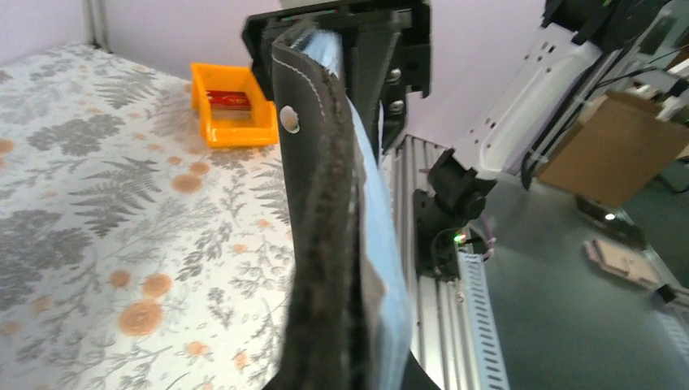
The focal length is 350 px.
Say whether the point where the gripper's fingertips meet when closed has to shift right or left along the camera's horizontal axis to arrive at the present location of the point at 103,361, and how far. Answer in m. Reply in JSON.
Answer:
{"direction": "left", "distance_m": 0.228}

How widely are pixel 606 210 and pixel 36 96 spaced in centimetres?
118.8

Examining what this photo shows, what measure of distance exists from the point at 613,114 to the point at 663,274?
1.103 feet

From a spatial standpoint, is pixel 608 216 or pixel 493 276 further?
pixel 608 216

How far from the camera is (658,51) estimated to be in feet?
2.100

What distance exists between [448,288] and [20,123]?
672mm

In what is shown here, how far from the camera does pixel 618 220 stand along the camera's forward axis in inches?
31.78

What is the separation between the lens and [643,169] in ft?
2.636

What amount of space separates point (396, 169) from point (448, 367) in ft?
1.293

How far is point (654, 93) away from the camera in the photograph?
70.4 cm

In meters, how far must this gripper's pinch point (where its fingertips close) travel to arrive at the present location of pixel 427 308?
0.419

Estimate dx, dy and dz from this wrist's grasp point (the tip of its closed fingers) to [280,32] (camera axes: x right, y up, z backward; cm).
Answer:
(-3.4, 11.4, -7.8)

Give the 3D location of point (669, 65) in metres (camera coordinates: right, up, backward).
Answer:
(0.597, 0.237, -0.644)

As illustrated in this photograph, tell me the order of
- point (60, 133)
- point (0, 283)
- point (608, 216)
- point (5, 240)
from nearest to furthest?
point (0, 283) → point (5, 240) → point (60, 133) → point (608, 216)

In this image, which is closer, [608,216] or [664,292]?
[664,292]

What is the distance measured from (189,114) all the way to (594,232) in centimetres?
86.8

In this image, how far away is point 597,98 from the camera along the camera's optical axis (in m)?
0.721

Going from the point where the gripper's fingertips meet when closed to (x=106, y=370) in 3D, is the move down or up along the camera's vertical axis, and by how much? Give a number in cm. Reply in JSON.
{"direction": "down", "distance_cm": 12.7}

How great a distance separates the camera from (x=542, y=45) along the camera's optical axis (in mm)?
410

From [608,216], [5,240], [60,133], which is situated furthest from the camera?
[608,216]

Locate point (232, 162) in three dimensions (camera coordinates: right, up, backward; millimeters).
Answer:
(-189, 53, -586)

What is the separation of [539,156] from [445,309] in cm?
53.3

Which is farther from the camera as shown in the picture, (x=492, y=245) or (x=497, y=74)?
(x=497, y=74)

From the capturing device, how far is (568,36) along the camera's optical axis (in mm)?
387

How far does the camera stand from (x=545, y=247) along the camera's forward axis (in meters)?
0.664

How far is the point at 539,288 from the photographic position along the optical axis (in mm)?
576

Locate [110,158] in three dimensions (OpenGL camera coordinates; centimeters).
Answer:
(-34.5, 5.3, -51.2)
